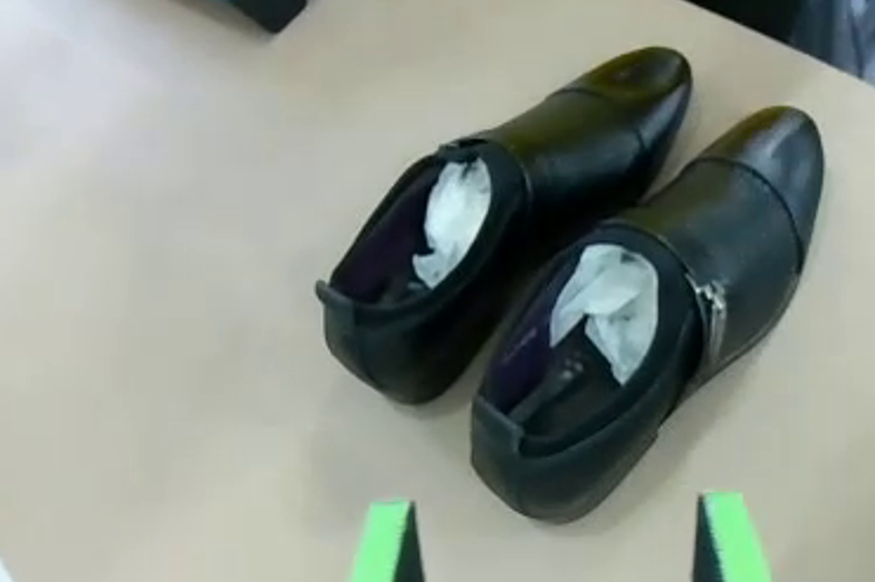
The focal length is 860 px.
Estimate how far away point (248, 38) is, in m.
0.647
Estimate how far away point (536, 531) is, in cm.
42.7
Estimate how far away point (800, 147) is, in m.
0.459
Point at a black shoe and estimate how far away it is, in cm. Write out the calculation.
Pixel: (715, 220)
Edge pixels: (583, 238), (718, 369)
Apparent size = √((718 - 583)² + (369 - 238)²) = 188 px
Actual size ≈ 8.9 cm
Distance = focal length · actual size / apparent size = 860 · 8.9 / 188 = 40.7 cm
